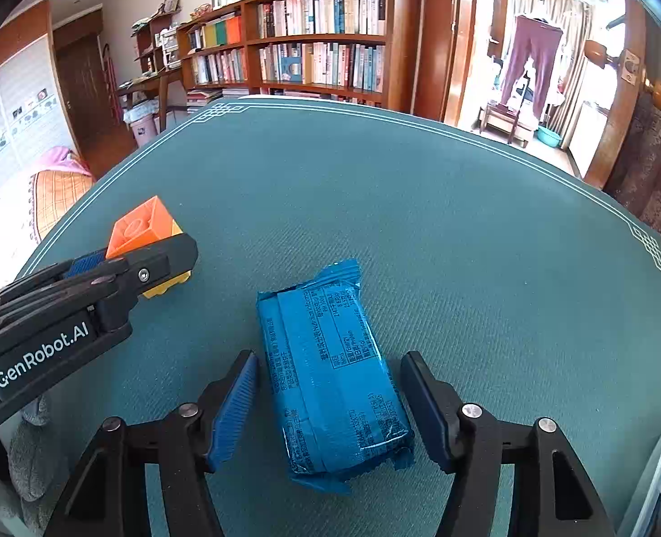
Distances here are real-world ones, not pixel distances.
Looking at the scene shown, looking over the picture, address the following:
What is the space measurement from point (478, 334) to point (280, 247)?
4.90 inches

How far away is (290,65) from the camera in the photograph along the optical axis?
3.488ft

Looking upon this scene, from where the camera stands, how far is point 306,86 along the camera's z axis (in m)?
1.076

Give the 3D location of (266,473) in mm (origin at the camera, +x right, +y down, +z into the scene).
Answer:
(-26, 84, 89)

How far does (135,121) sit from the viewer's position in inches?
76.81

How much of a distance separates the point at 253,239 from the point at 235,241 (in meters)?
0.012

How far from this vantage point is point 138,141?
210.0 cm

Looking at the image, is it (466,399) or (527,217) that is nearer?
(466,399)

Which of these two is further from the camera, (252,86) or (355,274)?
(252,86)

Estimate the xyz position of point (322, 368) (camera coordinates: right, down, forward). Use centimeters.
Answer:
(-0.3, 3.8, 10.1)

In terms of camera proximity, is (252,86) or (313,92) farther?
(252,86)

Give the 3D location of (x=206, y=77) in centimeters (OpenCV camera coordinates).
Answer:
(-83.1, -130.6, 141.9)

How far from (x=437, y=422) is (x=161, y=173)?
12.38 inches

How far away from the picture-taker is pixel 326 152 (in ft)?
0.794

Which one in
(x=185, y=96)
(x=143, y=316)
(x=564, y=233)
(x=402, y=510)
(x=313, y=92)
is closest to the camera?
(x=402, y=510)

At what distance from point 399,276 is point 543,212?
0.167 m

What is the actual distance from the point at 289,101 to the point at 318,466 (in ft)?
1.377

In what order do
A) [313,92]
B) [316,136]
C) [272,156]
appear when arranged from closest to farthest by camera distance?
1. [272,156]
2. [316,136]
3. [313,92]

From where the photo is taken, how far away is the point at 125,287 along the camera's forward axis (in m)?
0.082

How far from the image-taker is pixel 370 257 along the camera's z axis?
0.161 meters

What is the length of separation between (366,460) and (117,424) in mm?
83

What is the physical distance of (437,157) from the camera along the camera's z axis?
0.779ft

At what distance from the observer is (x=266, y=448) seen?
97mm
